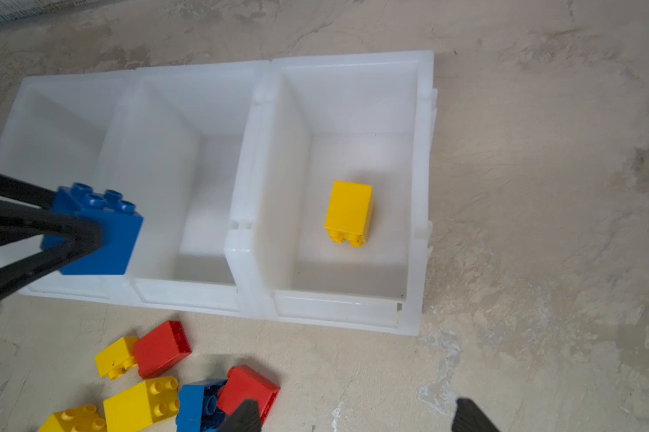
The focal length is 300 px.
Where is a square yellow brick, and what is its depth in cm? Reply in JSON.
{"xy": [351, 200], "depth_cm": 23.6}
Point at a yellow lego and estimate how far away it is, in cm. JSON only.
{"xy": [145, 404], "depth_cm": 23.2}
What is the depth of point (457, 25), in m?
0.301
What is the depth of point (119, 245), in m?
0.181
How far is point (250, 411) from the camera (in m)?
0.089
